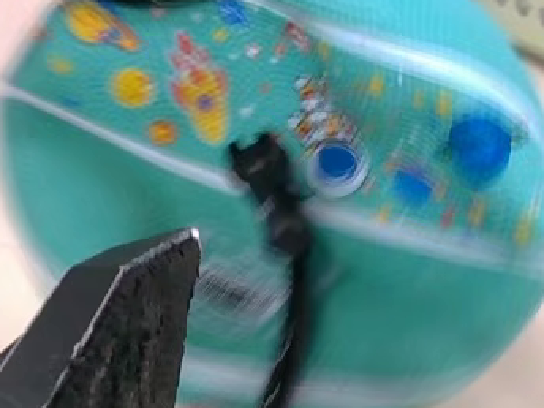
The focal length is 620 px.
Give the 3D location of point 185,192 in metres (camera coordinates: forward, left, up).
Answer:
(0.178, 0.023, 0.003)

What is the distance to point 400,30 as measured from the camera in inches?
5.97

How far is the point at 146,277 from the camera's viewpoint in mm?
82

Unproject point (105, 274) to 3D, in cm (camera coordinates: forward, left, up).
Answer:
(7.7, 2.0, -0.8)

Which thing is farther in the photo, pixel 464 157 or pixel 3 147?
pixel 3 147

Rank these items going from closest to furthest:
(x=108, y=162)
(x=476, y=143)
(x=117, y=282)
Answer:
(x=117, y=282) < (x=476, y=143) < (x=108, y=162)

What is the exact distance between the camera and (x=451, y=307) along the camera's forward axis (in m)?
0.157

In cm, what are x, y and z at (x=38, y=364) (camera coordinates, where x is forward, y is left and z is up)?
(6.5, 2.3, -1.6)

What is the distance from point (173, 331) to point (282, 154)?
0.082m

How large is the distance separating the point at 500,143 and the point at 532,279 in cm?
3.8

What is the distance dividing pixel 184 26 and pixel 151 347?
11.2 cm

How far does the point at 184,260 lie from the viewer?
9.8 cm

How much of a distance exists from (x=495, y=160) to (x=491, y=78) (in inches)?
0.84

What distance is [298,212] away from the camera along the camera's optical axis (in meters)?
0.164

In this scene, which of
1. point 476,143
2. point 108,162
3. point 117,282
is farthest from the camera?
point 108,162

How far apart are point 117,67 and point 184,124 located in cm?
2.5

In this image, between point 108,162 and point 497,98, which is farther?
point 108,162

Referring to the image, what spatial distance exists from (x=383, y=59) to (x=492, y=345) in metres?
0.081

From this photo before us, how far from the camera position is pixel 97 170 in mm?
186

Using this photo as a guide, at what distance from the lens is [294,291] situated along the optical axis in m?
0.165

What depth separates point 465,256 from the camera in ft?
0.506

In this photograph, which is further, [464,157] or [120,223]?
[120,223]

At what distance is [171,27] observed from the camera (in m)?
0.173
